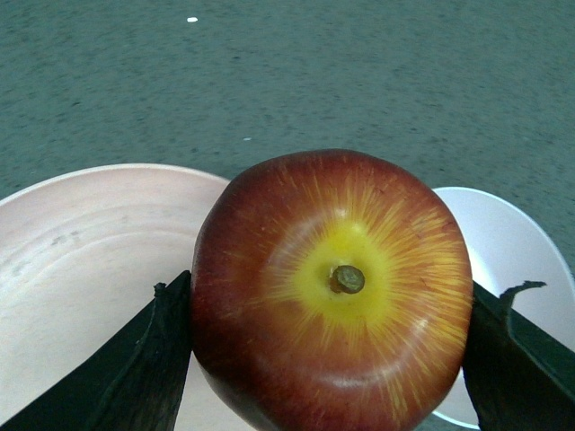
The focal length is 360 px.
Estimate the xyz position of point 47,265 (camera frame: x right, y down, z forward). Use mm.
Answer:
(-128, 24, 190)

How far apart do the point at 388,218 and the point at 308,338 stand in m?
0.032

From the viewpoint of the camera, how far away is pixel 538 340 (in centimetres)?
7.3

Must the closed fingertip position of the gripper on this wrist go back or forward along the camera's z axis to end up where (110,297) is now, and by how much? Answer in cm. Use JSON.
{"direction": "forward", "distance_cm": 9.1}

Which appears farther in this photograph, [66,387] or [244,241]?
[244,241]

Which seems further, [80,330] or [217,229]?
[80,330]

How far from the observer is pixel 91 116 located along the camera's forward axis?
0.754 ft

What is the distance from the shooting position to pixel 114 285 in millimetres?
195

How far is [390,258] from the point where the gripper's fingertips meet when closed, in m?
0.027

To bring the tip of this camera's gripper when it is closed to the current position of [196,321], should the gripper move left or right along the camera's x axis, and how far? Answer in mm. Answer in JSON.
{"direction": "left", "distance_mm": 32}

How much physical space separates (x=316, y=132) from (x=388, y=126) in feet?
0.184

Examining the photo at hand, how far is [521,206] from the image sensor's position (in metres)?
0.258

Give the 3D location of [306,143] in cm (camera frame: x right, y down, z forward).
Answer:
(1.4, -5.4, 24.8)

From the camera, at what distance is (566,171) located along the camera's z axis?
0.907 ft

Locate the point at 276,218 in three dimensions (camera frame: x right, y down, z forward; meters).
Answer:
(-0.002, -0.001, 0.082)

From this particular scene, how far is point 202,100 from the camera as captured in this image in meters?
0.247

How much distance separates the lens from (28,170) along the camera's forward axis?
0.696ft

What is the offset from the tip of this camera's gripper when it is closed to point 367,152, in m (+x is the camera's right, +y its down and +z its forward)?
(0.046, -0.067, 0.152)

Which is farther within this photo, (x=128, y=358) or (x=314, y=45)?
(x=314, y=45)

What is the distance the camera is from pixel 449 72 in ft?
0.966

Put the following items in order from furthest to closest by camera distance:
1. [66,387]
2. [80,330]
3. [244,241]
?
[80,330] → [244,241] → [66,387]

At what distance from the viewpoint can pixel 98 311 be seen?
18.9cm

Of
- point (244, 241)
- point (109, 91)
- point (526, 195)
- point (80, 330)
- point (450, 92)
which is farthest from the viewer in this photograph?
point (450, 92)

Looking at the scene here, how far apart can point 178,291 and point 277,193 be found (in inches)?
1.34

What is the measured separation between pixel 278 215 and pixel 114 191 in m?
0.145

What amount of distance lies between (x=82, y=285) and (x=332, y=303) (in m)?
0.167

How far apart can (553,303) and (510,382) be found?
156 millimetres
